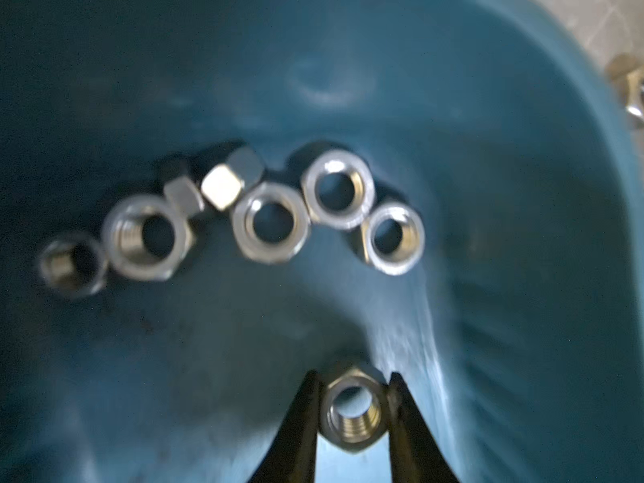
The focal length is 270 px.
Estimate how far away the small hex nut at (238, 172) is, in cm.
8.1
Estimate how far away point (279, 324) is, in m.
0.101
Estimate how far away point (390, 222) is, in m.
0.101
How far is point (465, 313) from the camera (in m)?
0.105
